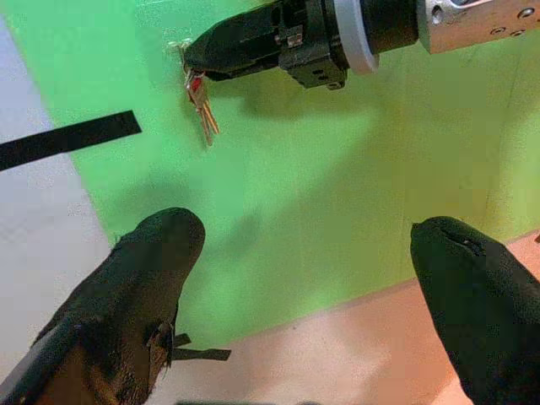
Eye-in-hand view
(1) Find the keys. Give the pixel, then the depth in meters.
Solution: (200, 105), 0.247 m
